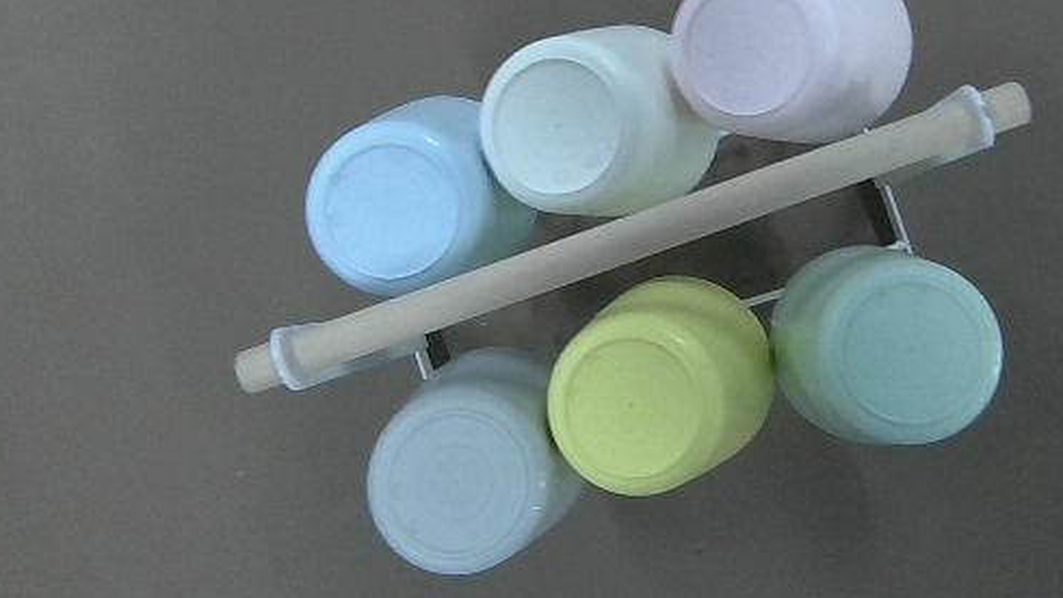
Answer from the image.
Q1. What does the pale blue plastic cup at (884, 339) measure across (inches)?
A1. 3 in.

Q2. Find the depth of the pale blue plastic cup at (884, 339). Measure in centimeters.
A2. 31 cm.

